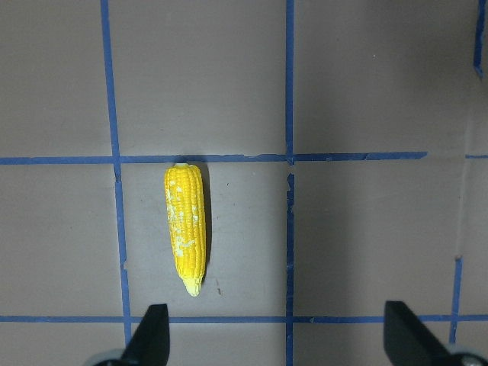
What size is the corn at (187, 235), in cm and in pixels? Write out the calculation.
True size ≈ 18.0 cm
Endpoints: (182, 164), (192, 295)
Size in pixels = sqrt((192 - 182)^2 + (295 - 164)^2) = 131 px
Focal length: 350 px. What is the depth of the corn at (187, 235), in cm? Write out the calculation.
Distance = focal length * true size / size in pixels = 350 * 18.0 / 131 = 48.1 cm
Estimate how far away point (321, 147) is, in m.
0.478
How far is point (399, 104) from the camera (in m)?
0.467
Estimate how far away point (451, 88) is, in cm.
46.3
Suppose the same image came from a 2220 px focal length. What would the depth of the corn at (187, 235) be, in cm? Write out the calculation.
Distance = focal length * true size / size in pixels = 2220 * 18.0 / 131 = 305.0 cm
